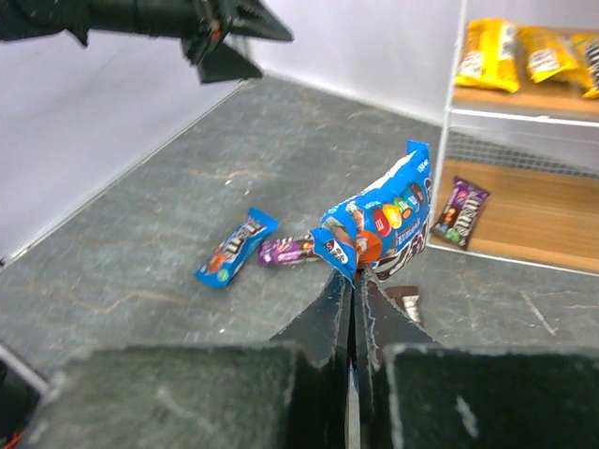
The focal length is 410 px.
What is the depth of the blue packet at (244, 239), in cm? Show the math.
True size ~ 13.7 cm
Opposite edges: (206, 285), (266, 214)
Apparent size = sqrt((266 - 206)**2 + (285 - 214)**2) = 93 px
Depth = focal length * true size / apparent size = 410 * 13.7 / 93 = 60.4 cm
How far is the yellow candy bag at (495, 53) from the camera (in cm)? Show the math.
True size ~ 5.7 cm
Opposite edges: (463, 50), (514, 56)
Apparent size = sqrt((514 - 463)**2 + (56 - 50)**2) = 51 px
Depth = focal length * true size / apparent size = 410 * 5.7 / 51 = 45.8 cm
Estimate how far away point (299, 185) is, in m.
0.709
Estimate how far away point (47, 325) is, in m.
0.556
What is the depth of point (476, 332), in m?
0.523
